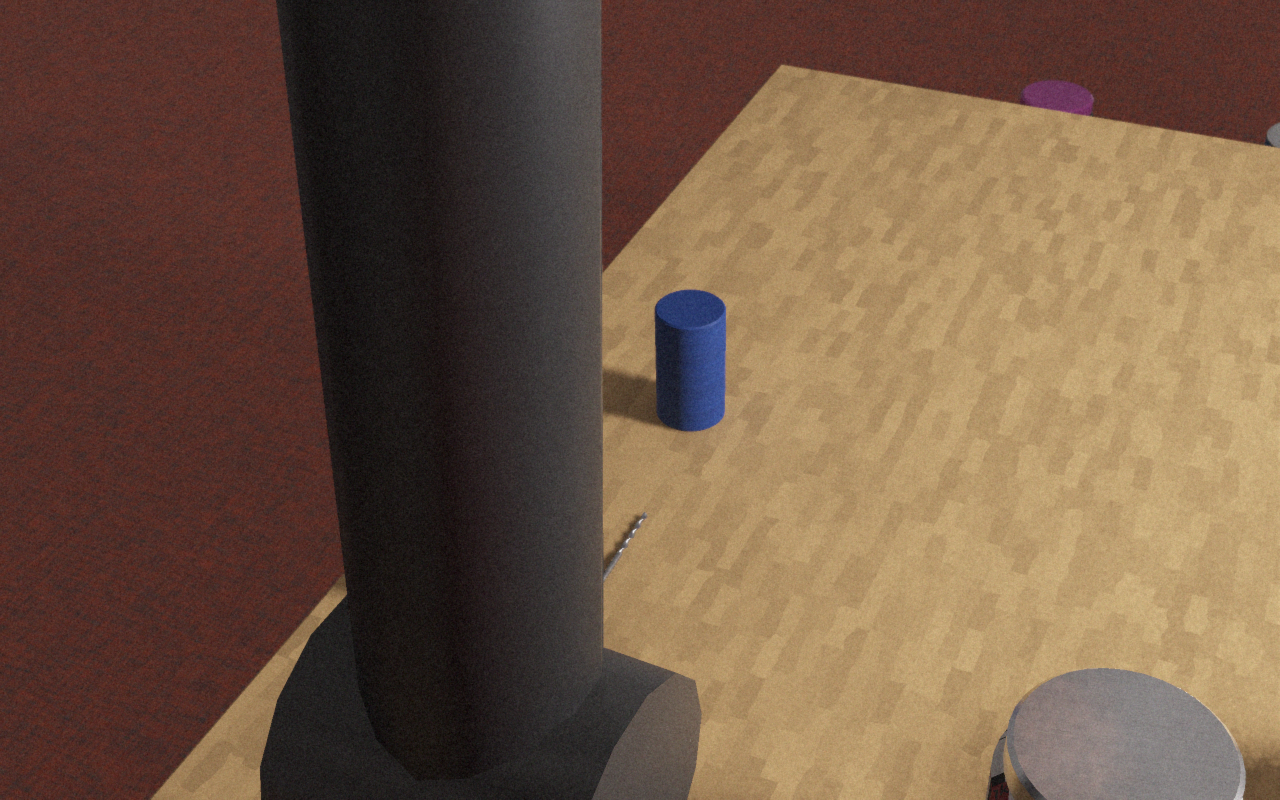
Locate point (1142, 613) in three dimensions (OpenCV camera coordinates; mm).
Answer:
(228, 97, 715)

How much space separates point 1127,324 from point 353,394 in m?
0.602

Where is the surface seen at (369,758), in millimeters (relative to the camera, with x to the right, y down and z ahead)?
(-84, 112, 489)

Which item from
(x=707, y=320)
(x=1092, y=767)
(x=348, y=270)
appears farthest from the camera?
(x=707, y=320)

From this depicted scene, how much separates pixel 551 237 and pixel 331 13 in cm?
7.6

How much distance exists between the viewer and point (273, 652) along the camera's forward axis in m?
1.985

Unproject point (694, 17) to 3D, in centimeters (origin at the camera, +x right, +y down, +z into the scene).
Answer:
(12.2, -85.7, 352.2)

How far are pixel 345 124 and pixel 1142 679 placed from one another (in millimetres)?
345

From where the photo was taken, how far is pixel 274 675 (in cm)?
69.7

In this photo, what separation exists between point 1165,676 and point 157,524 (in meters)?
1.752

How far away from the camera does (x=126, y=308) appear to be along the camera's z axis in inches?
103.37

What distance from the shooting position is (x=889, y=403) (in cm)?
84.5

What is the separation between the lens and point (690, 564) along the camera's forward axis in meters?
0.748

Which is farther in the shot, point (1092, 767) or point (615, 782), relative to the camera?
point (1092, 767)

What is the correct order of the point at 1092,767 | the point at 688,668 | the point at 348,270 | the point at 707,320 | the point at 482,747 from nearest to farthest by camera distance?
the point at 348,270, the point at 482,747, the point at 1092,767, the point at 688,668, the point at 707,320

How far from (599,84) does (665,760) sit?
237 mm

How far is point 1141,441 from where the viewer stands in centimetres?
81.4

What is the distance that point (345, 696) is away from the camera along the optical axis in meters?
0.498

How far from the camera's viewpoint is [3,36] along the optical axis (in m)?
3.526

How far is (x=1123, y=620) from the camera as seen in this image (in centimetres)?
71.2

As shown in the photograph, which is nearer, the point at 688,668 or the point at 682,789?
the point at 682,789

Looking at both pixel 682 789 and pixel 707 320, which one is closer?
pixel 682 789

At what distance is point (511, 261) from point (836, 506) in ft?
1.390
